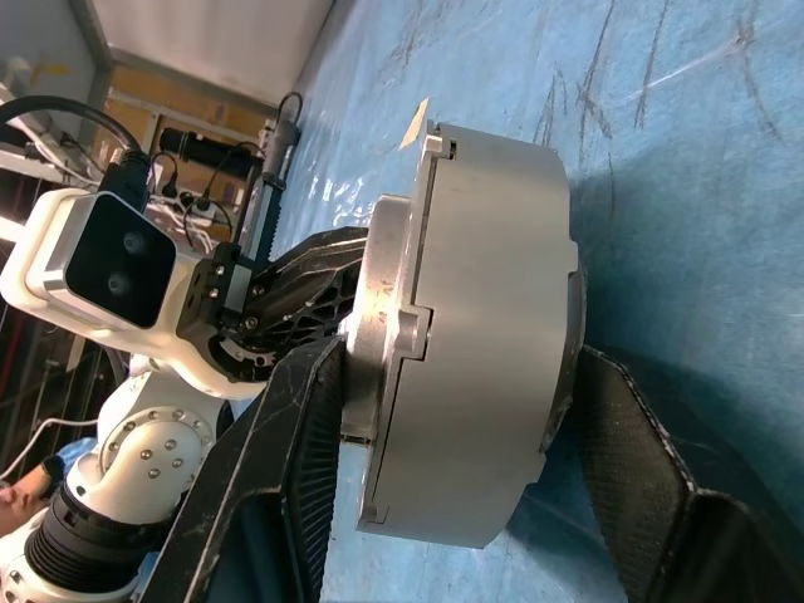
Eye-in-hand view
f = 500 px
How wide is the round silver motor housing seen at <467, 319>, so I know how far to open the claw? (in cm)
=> Around 4.1 centimetres
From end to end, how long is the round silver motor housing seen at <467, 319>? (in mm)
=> Around 86 millimetres
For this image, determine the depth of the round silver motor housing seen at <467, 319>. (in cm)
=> Around 8.0 centimetres
